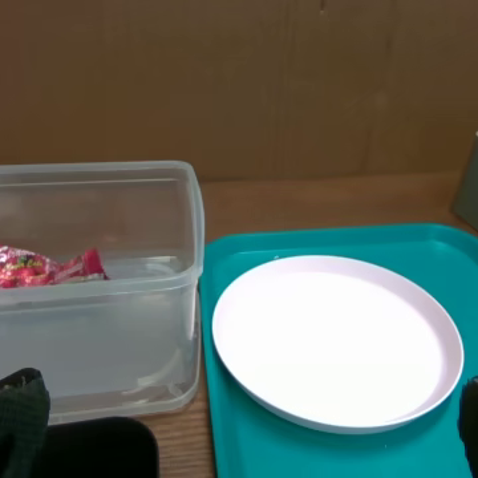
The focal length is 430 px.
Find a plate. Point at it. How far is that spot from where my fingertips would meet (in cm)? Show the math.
Where the fingertips would meet: at (252, 392), depth ≈ 9.5 cm
Plate: at (339, 345), depth ≈ 33.4 cm
Ahead = object depth - fingertip depth = 33.4 - 9.5 = 23.9 cm
Right of the fingertips ≈ 6.5 cm
Down from the fingertips ≈ 4.8 cm
Distance = √(ahead² + right² + down²) = √(23.9² + 6.5² + 4.8²) = 25.2 cm
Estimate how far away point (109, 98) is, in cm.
54.3
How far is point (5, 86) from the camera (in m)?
0.52
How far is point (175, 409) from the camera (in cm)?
28.5
